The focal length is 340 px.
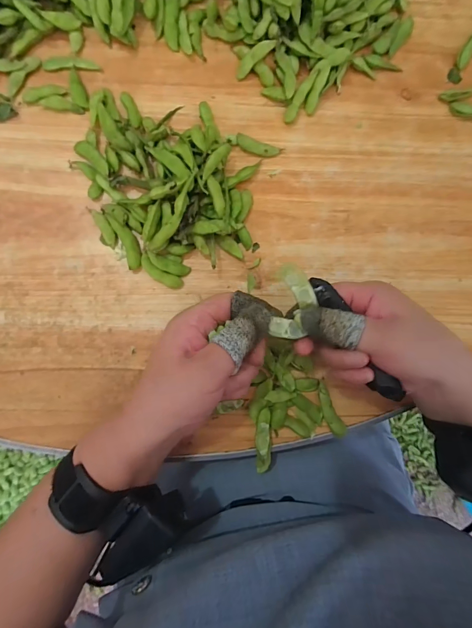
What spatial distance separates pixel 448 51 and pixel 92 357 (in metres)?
0.459

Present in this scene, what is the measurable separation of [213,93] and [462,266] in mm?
289

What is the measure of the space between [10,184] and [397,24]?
1.315 feet

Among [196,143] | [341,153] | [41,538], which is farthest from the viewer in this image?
[341,153]

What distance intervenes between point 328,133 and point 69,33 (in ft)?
0.844

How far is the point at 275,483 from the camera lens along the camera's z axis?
0.307m

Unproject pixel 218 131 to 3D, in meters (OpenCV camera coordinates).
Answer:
(-0.016, -0.172, 0.316)

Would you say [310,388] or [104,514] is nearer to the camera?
[104,514]

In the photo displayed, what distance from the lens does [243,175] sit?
12.12 inches

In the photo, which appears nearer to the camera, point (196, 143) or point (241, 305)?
point (241, 305)

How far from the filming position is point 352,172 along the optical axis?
0.321m

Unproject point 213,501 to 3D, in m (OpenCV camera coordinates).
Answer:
(-0.020, 0.174, 0.310)

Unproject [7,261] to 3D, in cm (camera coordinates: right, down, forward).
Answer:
(-20.4, -4.7, 29.9)

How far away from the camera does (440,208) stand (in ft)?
1.059

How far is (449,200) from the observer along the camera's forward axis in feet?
1.064

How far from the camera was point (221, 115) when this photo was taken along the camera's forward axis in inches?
12.55

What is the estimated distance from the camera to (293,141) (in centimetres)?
32.0

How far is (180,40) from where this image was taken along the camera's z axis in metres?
0.316

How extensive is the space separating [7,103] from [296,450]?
1.387 feet

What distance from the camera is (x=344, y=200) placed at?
12.57 inches

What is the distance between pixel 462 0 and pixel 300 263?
0.325 meters

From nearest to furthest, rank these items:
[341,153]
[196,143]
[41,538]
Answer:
[41,538] < [196,143] < [341,153]

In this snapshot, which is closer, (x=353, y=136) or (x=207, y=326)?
(x=207, y=326)
